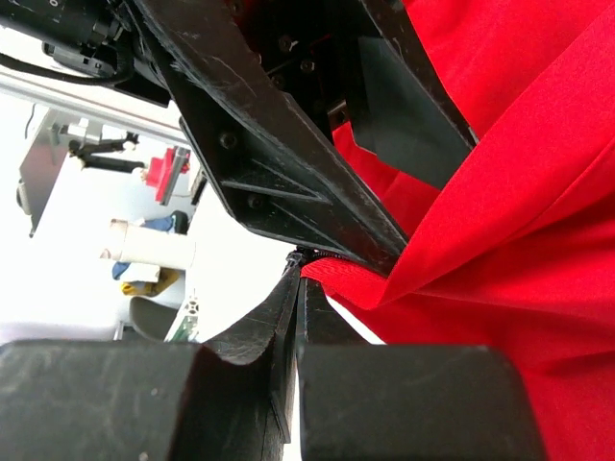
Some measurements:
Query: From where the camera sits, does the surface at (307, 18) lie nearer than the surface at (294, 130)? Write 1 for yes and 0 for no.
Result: 0
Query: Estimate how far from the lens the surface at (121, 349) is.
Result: 3.3 centimeters
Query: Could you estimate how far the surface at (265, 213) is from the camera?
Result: 15.4 centimeters
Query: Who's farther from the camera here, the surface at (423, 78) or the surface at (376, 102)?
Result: The surface at (376, 102)
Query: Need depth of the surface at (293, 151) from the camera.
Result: 11.6 centimeters
